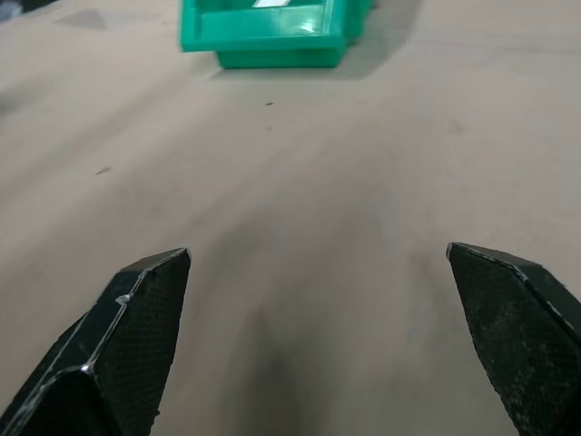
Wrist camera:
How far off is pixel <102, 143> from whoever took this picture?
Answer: 21.7 cm, roughly.
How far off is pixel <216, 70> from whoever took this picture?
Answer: 26.1 cm, roughly.
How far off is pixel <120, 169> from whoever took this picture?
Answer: 19.2 cm, roughly.
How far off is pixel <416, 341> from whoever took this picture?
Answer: 9.7 cm, roughly.
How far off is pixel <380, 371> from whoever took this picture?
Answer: 9.5 cm, roughly.
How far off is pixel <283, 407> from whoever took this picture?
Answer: 9.4 cm, roughly.
